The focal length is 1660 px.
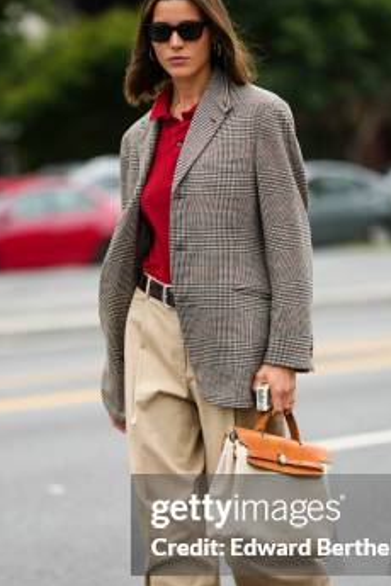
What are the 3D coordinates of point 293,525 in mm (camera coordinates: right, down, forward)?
(246, 587, 4152)

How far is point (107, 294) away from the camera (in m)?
4.41

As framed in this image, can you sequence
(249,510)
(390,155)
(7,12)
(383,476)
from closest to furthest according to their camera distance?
(249,510), (383,476), (7,12), (390,155)

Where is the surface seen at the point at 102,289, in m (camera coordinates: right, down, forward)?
(-0.25, -0.01, 4.43)

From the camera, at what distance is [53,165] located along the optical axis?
166 feet

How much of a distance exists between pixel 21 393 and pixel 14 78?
37.7m

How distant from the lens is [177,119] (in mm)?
4395

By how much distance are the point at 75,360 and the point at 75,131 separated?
120 ft

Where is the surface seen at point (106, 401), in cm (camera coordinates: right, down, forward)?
(-25, 30, 454)

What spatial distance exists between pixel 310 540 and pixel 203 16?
1.38 meters

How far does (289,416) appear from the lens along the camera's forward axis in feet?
14.0

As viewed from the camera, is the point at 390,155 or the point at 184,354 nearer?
the point at 184,354

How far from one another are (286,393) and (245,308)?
0.80 ft

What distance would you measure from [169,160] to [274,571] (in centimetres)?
110

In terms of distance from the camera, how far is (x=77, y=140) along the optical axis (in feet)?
164

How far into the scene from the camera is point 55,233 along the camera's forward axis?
24410 millimetres

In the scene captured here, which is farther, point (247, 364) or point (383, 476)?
point (383, 476)

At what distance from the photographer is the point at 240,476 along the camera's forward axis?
410 cm

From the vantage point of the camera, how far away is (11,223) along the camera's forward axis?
2420cm

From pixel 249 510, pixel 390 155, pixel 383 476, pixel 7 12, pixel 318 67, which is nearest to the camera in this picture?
pixel 249 510

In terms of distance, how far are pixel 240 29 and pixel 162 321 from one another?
0.86m

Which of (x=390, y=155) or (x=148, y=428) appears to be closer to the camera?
(x=148, y=428)

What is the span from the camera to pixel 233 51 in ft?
14.2
